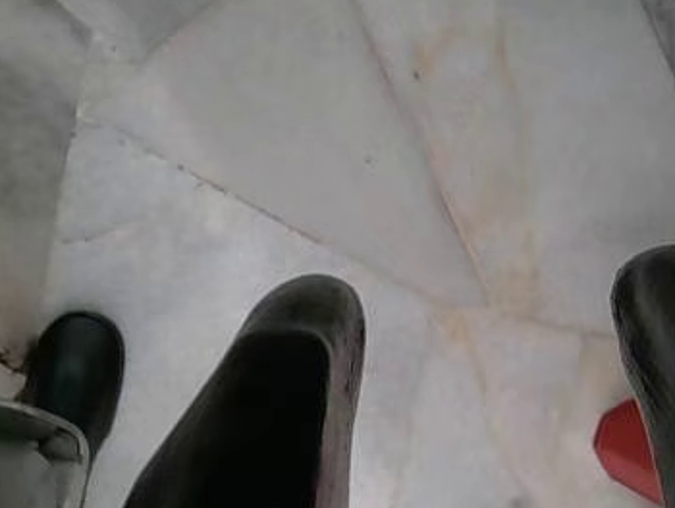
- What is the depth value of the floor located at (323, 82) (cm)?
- Depth: 65.1 cm.
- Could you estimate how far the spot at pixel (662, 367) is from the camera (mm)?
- That's 85 mm.
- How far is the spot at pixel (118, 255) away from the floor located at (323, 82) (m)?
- They're about 0.219 m apart.
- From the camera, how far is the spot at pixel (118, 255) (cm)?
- Its depth is about 63.5 cm.
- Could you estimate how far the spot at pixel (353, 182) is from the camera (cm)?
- About 66.6 cm.
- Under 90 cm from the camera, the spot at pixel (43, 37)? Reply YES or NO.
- YES
